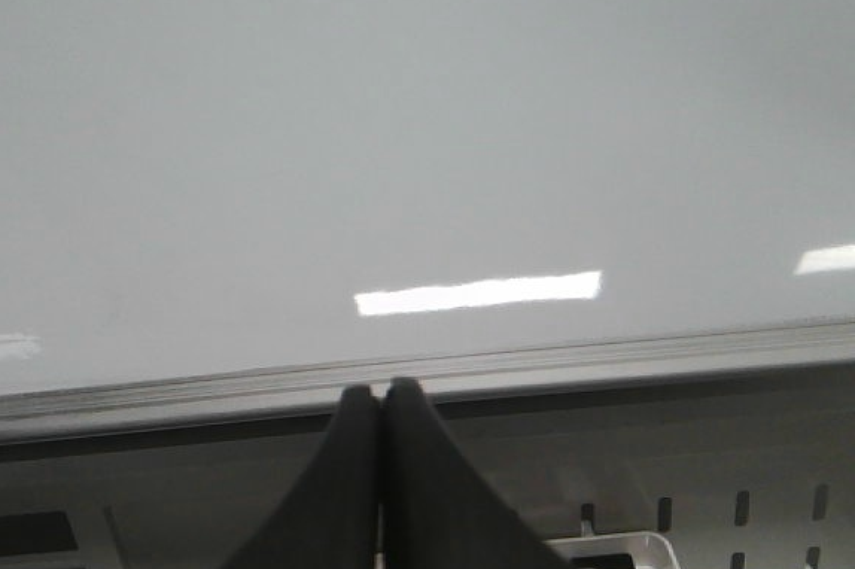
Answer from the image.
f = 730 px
Query: Is the white tray located at (647, 551) positioned to the left or right of the gripper in this frame?
[A] left [B] right
Result: B
Query: whats the distance to the whiteboard located at (350, 119) from the gripper fingers
[A] 9.5 cm [B] 35.5 cm [C] 22.9 cm [D] 14.7 cm
Result: C
Query: Self-check: in my camera frame, up or down to aim at the white tray located at (647, 551)?
[A] up [B] down
Result: B
